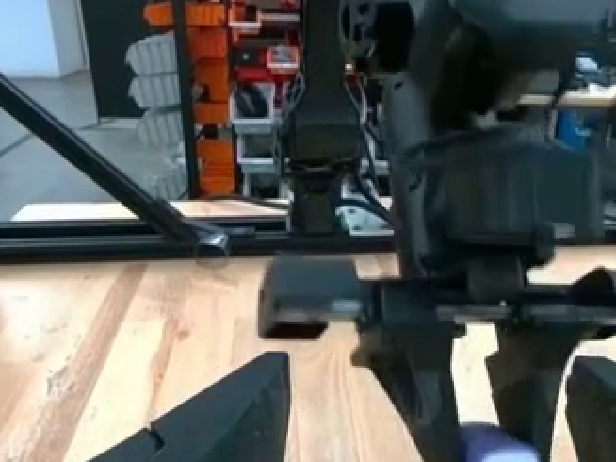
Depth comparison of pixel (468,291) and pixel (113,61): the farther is pixel (113,61).
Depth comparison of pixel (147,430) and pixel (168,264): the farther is pixel (168,264).
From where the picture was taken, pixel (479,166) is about 23 cm away.
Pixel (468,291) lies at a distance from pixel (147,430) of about 19 cm.
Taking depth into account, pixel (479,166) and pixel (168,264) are 46 cm apart.
